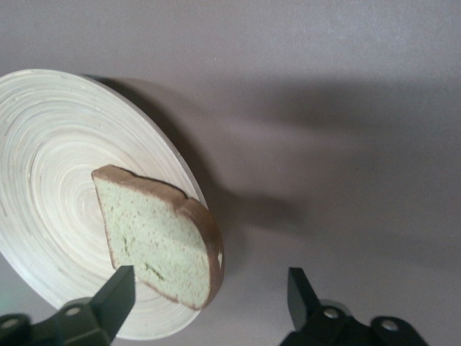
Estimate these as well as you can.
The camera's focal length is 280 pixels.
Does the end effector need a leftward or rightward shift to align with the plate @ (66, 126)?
Left.
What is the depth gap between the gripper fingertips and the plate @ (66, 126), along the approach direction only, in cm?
About 10.7 centimeters.
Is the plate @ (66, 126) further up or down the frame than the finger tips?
Up.
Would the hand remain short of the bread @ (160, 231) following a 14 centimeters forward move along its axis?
No.
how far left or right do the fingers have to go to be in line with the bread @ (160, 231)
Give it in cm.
Left: 4.8 centimeters.
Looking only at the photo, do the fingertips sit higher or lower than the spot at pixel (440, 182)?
Lower.
